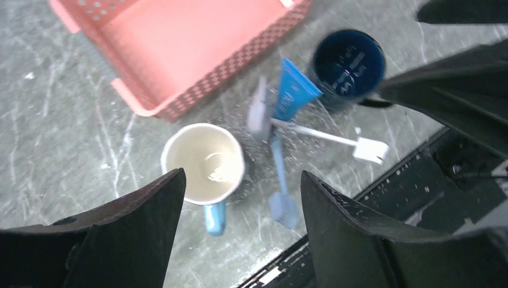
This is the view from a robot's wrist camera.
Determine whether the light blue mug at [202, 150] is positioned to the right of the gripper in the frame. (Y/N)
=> N.
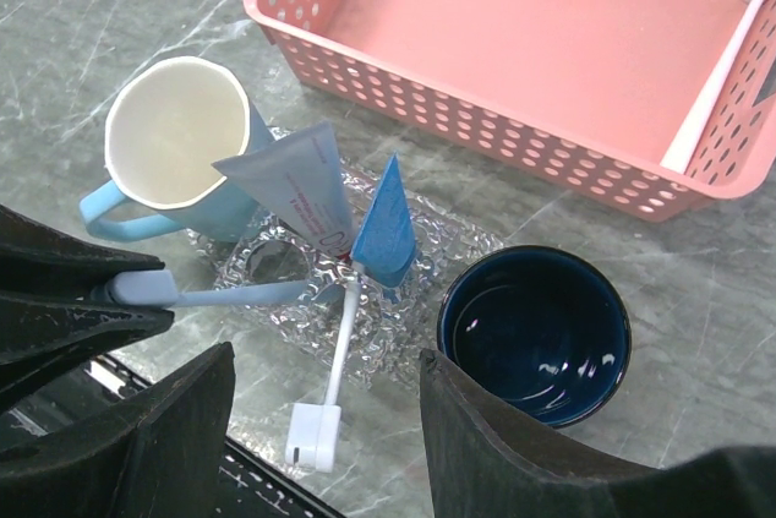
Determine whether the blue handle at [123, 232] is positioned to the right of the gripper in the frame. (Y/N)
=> N.
